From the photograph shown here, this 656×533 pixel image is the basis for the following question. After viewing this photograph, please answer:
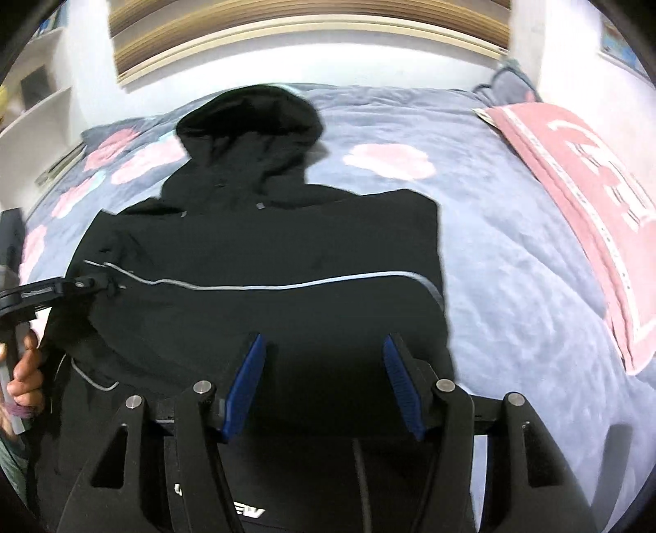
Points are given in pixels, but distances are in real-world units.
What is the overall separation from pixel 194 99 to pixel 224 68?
0.164 meters

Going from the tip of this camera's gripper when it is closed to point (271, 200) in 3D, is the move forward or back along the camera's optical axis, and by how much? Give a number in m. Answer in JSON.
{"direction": "forward", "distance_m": 0.169}

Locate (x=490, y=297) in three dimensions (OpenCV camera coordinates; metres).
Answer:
(0.173, 0.025, 0.229)

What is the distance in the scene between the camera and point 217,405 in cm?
7.0

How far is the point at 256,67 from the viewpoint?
58.9 cm

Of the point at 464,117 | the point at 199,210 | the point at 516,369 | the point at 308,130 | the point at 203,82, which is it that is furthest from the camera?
the point at 203,82

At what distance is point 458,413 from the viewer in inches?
2.45

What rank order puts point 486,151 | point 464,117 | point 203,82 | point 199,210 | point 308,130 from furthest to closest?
point 203,82 > point 464,117 > point 486,151 > point 308,130 > point 199,210

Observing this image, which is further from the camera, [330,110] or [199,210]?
[330,110]

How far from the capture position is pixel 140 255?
0.797 ft

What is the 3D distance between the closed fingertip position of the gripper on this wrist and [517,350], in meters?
0.199

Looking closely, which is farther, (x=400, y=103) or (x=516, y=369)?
(x=400, y=103)

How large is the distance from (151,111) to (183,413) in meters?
1.095

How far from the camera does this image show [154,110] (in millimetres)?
643

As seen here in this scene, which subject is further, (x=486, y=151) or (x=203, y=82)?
(x=203, y=82)

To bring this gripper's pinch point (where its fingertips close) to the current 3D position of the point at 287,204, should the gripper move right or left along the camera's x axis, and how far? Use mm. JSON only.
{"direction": "left", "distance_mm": 49}

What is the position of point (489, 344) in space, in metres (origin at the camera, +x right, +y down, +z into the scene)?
(0.154, 0.067, 0.199)

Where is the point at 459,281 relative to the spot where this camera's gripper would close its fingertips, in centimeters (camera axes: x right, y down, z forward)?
(13.9, -2.9, 11.5)

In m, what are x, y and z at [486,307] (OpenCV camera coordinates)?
(0.162, 0.034, 0.222)

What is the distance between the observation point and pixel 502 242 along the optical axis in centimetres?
27.6

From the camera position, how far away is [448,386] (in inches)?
2.98

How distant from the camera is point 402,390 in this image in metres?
0.089

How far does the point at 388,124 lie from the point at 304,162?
0.263m

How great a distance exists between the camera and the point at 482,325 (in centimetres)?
21.1

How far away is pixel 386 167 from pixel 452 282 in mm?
228

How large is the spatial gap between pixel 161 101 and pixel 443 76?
3.316ft

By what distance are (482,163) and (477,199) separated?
14.4cm
